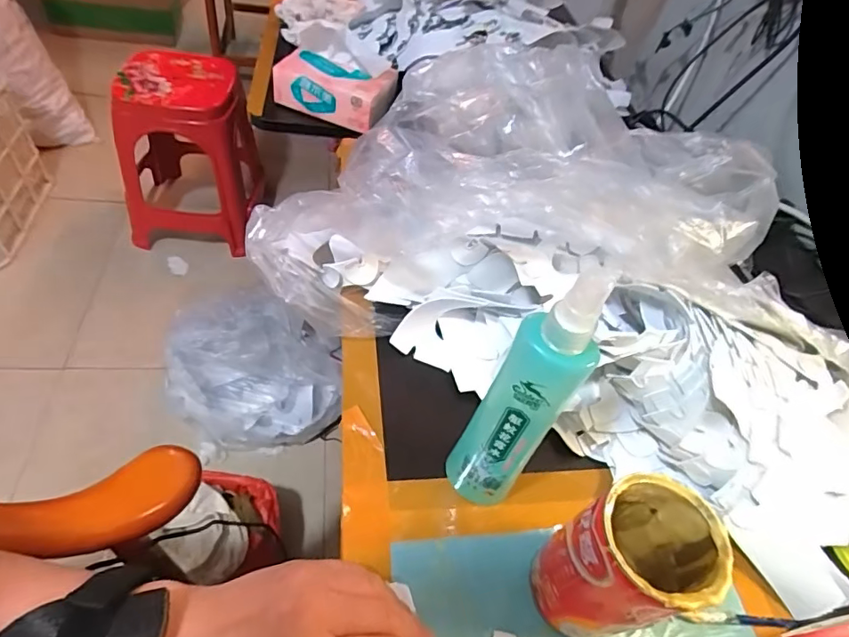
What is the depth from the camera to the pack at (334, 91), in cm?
65.2
